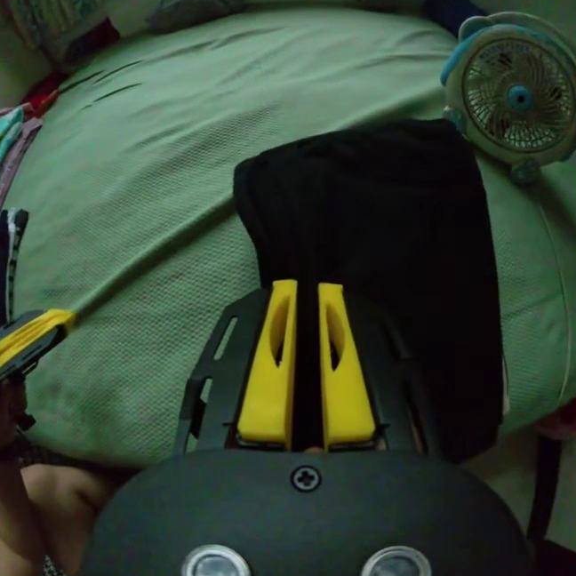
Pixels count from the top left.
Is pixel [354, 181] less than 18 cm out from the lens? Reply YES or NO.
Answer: NO
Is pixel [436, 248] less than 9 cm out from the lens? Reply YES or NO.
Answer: NO
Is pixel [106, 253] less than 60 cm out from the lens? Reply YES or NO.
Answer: YES
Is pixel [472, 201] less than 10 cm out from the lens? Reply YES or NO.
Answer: NO
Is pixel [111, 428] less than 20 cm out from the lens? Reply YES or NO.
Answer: NO
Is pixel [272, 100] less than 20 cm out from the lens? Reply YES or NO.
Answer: NO
